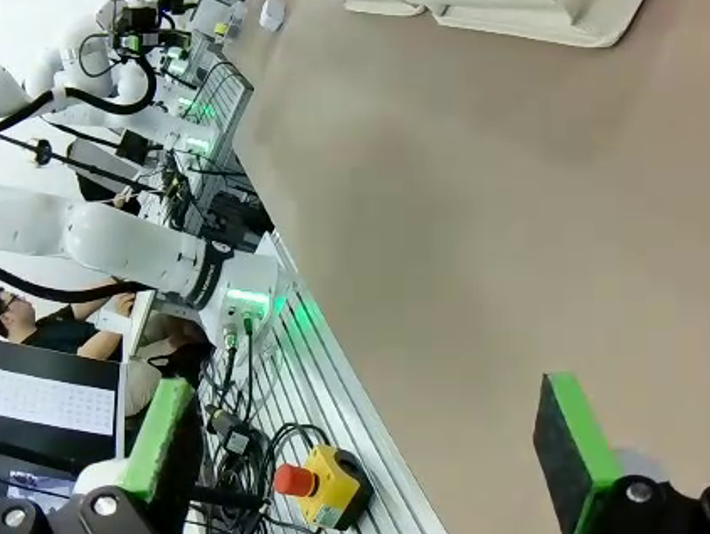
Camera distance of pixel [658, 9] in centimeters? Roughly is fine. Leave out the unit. 34
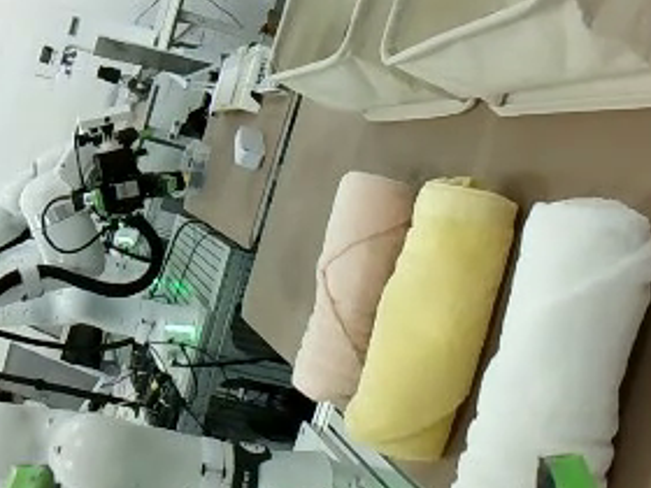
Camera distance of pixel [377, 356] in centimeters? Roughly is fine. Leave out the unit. 64
